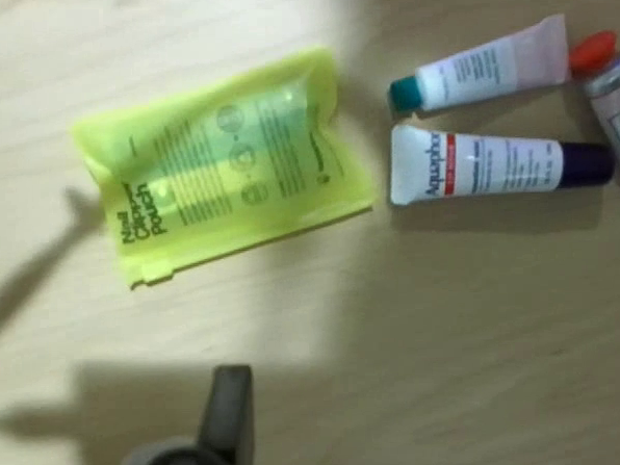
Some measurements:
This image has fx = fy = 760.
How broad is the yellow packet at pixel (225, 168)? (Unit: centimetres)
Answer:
Around 5.8 cm, I'd say.
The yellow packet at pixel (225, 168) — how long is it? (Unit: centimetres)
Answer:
About 8.8 cm.
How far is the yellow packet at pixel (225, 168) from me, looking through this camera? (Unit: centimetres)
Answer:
Around 27.3 cm.
